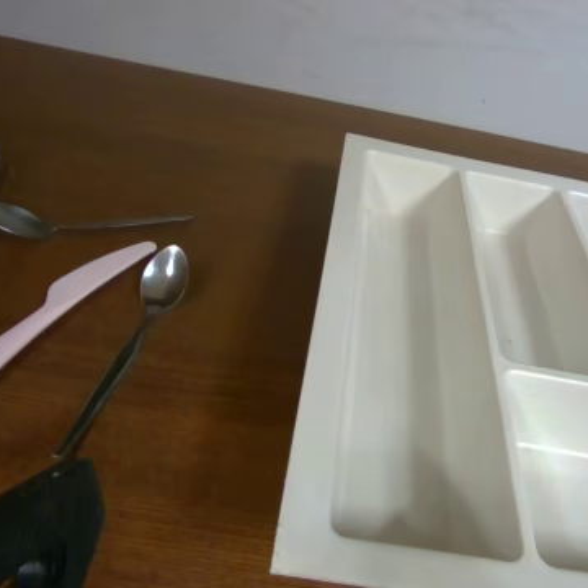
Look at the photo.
(1) Is there more horizontal room between the thin metal handle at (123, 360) and the left edge of the photo than between it and the right edge?
Solution: No.
(2) Turn this photo upside down. Is the gripper then to the left or right of the thin metal handle?
Solution: Left.
